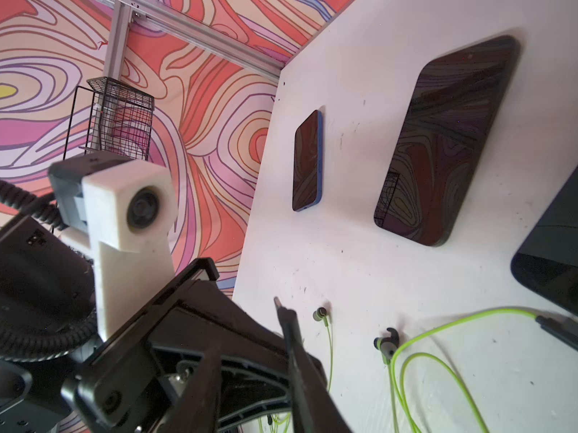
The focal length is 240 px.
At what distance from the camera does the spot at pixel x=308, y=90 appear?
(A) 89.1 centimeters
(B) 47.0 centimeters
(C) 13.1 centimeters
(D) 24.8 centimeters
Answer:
B
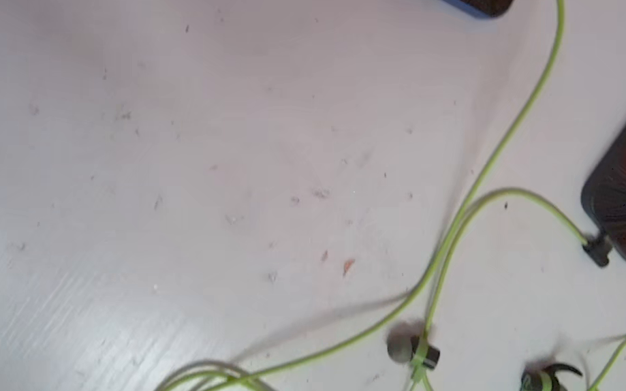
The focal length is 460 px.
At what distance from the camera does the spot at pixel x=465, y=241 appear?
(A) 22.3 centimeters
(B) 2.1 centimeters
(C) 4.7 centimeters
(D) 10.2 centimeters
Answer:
A
